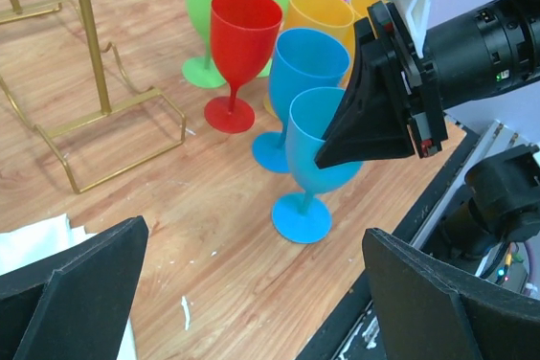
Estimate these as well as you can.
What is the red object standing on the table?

It is a red stemmed goblet.

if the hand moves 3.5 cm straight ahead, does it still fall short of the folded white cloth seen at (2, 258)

yes

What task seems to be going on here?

Handling colorful goblets with robot arms.

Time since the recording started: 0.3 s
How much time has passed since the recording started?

0.3 seconds have passed since the recording started.

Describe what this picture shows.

A black robot gripper is at a light blue goblet on a wooden table, with more colorful goblets, a gold wire rack and a white cloth nearby.

